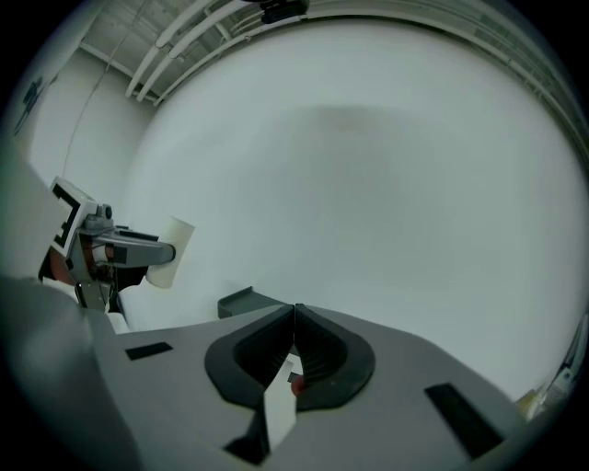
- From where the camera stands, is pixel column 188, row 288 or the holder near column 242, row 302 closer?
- Of pixel column 188, row 288 and the holder near column 242, row 302, nearest the camera position is the holder near column 242, row 302.
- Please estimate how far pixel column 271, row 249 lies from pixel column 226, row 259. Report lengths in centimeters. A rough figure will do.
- Pixel column 226, row 259 lies at a distance from pixel column 271, row 249 of about 12 cm.
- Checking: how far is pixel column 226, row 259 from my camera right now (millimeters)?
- Relative to the camera, pixel column 226, row 259 sits at a depth of 296 mm.
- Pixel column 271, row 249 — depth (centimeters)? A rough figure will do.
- From where the picture was taken, pixel column 271, row 249 is about 26 cm away.
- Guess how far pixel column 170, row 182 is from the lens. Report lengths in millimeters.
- Pixel column 170, row 182 lies at roughly 407 mm from the camera.
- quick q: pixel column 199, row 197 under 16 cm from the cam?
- No
